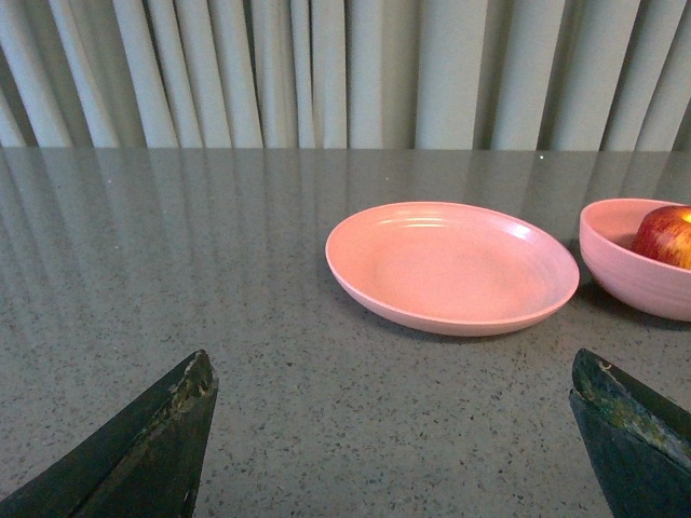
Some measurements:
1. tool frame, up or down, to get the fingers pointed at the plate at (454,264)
The gripper should go down.
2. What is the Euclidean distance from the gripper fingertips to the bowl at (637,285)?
The gap is 26.1cm.
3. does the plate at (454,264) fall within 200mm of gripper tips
nope
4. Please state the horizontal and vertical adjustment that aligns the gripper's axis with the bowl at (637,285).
Move the gripper 18.6cm to the right and 8.5cm down.
